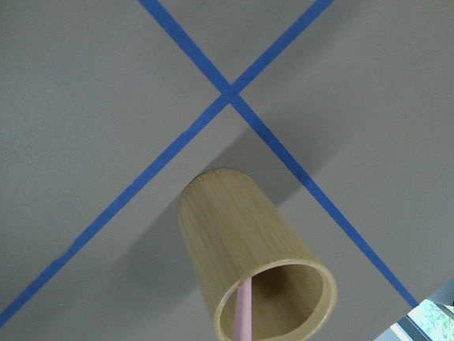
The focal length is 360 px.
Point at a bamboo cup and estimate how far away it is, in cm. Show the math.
Location: (239, 239)
Edges: (198, 277), (302, 242)
Size in pixels = √((302 - 198)² + (277 - 242)²) = 110 px
Physical size ≈ 7.1 cm
Distance = focal length · physical size / size in pixels = 360 · 7.1 / 110 = 23.2 cm
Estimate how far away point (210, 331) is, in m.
0.399
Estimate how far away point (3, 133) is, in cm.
25.8
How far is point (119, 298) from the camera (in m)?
0.348
